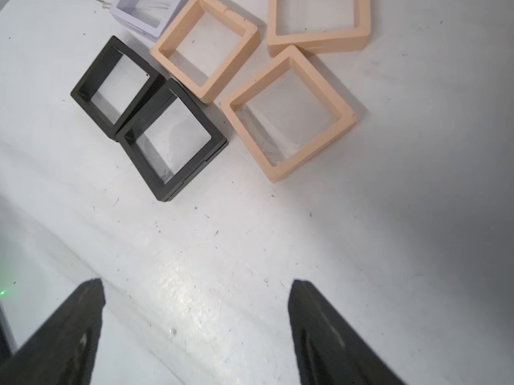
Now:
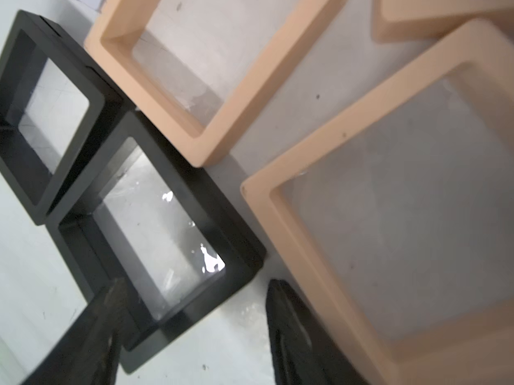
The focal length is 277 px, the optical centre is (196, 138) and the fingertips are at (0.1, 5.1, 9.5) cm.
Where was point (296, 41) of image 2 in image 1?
[239, 51]
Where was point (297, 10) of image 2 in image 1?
[239, 42]
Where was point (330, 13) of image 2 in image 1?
[253, 46]
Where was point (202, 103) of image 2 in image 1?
[201, 79]
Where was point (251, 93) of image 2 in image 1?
[223, 68]
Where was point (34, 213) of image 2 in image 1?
[109, 132]
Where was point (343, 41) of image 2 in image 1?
[258, 55]
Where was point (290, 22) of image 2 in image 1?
[237, 44]
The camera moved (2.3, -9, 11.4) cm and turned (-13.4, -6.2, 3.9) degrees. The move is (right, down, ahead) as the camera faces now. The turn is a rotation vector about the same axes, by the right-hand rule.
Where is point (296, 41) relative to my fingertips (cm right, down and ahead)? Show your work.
Match in image 1: (239, 51)
Lens distortion: small, but non-square pixels can throw off triangulation
Depth by eye ~ 7.8 cm
Right of the camera = (x - centre x) * depth / focal length = (296 - 196) * 7.8 / 277 = 2.8 cm
Down from the camera = (y - centre y) * depth / focal length = (41 - 138) * 7.8 / 277 = -2.7 cm
Offset = (right, down, depth) - fingertips = (2.8, -2.7, 7.8) - (0.1, 5.1, 9.5) = (2.7, -7.8, -1.7) cm
If I closed now, would that point be between the fingertips? no
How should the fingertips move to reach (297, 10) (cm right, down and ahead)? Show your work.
Match in image 1: (239, 42)
Lens distortion: small, but non-square pixels can throw off triangulation
Depth by eye ~ 7.7 cm
Right of the camera ~ 2.8 cm
Down from the camera ~ -3.3 cm
Offset = (right, down, depth) - fingertips = (2.8, -3.3, 7.7) - (0.1, 5.1, 9.5) = (2.7, -8.4, -1.8) cm
If I closed now, would that point be between the fingertips? no
